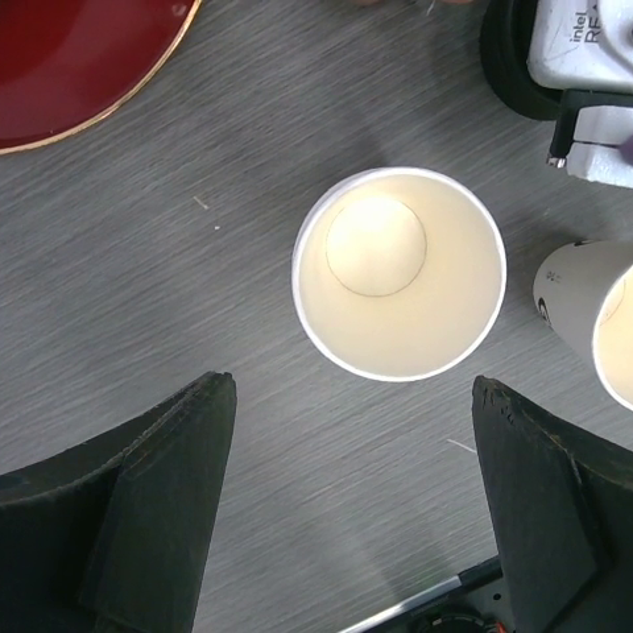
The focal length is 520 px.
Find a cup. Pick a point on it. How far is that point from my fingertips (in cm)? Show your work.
Where the fingertips would meet: at (352, 382), depth ≈ 14.9 cm
Cup: at (398, 260), depth ≈ 32.2 cm
Forward = object depth − fingertip depth = 32.2 − 14.9 = 17.3 cm
Right of the fingertips ≈ 2.5 cm
Down from the fingertips ≈ -5.5 cm
Straight-line distance = √(forward² + right² + down²) = √(17.3² + 2.5² + (-5.5)²) = 18.3 cm
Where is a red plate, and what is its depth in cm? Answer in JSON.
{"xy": [36, 71], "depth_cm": 29.2}
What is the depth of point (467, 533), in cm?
39.5
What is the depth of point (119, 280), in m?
0.330
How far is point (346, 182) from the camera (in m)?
0.204
